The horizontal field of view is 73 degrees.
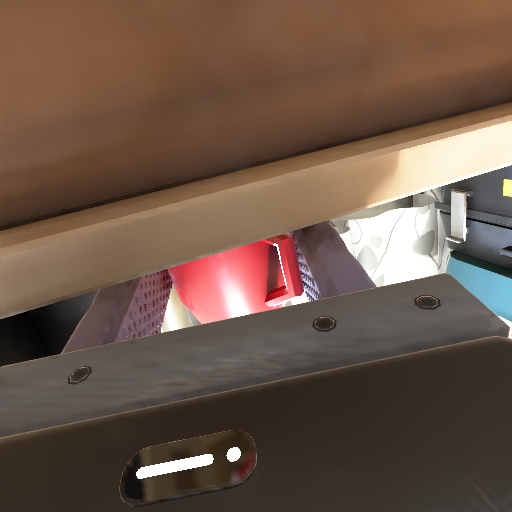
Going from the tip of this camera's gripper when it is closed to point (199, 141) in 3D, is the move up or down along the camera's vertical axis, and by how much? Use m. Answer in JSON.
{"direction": "up", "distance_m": 0.021}

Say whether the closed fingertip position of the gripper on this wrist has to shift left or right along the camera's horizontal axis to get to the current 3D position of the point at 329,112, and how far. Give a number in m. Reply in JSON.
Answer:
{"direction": "right", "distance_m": 0.041}

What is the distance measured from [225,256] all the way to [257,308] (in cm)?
3.0

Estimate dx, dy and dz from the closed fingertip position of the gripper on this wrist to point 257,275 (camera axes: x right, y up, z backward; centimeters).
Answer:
(1.6, -2.3, 4.1)

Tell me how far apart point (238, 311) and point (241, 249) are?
0.029 metres

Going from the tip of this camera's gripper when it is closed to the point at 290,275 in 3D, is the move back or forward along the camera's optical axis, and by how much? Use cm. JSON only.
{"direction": "back", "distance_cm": 5.6}

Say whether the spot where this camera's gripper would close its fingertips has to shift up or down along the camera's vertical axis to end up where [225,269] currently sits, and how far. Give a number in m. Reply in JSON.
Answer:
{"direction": "down", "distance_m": 0.020}

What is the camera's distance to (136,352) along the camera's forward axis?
7.3 cm

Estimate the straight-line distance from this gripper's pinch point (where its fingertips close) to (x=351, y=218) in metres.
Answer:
0.561

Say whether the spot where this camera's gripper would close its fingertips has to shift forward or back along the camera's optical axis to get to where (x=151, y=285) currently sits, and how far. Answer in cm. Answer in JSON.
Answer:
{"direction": "back", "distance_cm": 5.0}

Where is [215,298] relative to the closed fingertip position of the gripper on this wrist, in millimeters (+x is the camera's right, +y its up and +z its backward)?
(-1, -33, 40)

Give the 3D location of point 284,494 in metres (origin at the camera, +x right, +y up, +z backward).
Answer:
(0.004, -0.029, -0.043)

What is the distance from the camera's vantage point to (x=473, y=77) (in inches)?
5.22

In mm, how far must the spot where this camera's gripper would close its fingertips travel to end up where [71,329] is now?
222

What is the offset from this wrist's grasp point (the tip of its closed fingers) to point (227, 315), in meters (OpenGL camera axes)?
(0.003, -0.041, 0.036)

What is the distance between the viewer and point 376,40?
0.384ft

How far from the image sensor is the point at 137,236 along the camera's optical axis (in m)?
0.084

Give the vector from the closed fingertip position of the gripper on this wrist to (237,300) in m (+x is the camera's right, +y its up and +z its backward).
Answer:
(0.008, -0.034, 0.040)

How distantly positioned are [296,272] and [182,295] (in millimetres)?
55

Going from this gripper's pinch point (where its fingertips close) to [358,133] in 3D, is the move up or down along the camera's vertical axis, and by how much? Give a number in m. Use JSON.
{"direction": "up", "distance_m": 0.029}
